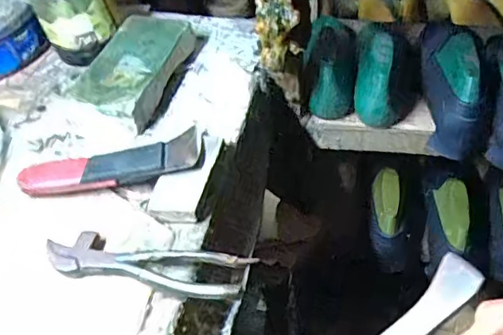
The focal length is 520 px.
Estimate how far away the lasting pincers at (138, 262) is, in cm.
45.4
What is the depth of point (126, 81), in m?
0.615
